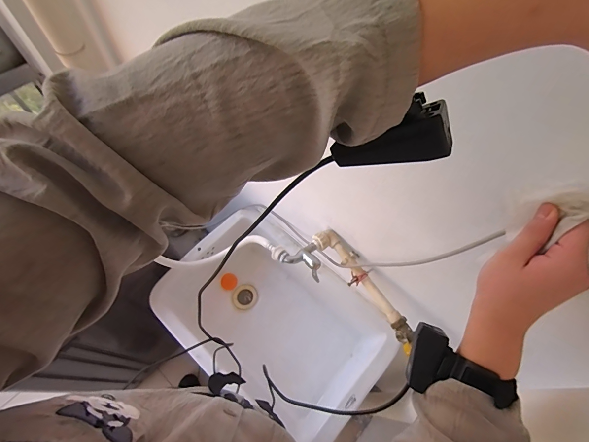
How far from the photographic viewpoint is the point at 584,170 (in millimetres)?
297

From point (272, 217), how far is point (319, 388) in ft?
1.720

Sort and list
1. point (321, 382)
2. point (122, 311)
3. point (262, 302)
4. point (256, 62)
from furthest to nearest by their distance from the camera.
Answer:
point (122, 311), point (262, 302), point (321, 382), point (256, 62)

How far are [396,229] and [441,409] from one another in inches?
12.00

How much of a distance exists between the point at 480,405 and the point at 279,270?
2.602ft

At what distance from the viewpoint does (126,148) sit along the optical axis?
175 millimetres

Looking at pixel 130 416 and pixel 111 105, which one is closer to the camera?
pixel 111 105

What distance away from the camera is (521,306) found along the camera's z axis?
0.307 meters

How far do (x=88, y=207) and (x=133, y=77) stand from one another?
2.98 inches

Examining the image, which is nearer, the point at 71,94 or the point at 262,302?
the point at 71,94

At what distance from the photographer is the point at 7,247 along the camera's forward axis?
0.522ft

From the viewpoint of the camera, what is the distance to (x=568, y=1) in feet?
0.391

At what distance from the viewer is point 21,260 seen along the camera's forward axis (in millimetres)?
162

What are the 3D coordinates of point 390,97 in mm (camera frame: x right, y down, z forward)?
(45, -58, 149)

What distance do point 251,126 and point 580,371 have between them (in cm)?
60.4

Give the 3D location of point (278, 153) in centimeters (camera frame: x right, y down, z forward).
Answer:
(-1.0, -4.2, 19.6)

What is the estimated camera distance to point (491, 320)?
1.045 ft

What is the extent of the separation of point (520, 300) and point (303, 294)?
0.776 m

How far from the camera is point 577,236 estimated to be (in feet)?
0.958

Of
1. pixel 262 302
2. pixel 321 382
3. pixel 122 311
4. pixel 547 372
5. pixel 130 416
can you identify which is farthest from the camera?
pixel 122 311

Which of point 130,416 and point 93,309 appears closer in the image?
point 93,309

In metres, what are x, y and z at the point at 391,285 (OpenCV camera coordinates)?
(0.216, 0.143, 0.703)

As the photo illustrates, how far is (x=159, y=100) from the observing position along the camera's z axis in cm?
16.6
